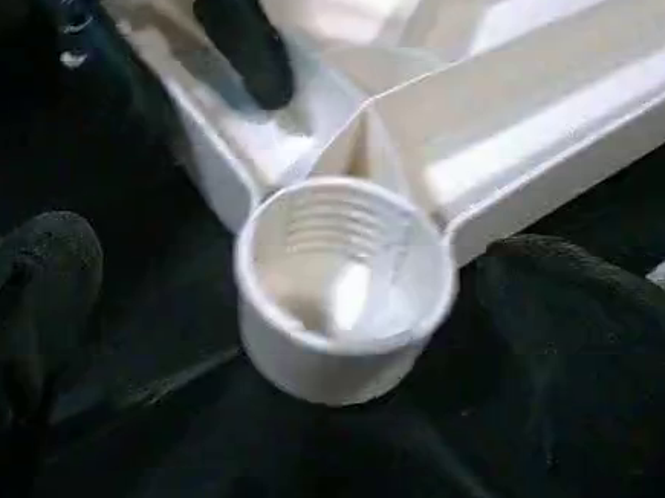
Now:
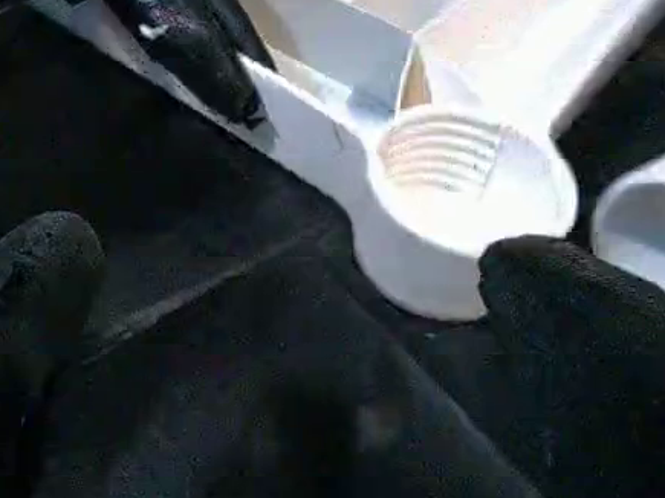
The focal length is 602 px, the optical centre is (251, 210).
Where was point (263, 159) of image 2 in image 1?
moved
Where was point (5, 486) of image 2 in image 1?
on the gripper
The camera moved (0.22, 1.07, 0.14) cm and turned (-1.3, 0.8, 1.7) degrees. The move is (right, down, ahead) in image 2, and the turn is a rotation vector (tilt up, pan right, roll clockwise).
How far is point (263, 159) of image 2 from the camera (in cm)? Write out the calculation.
In image 1: it moved, so can't triangulate
Depth ≈ 20.1 cm
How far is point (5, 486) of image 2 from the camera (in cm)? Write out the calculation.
In image 1: it moves with the camera, so can't triangulate
Depth ≈ 6.6 cm
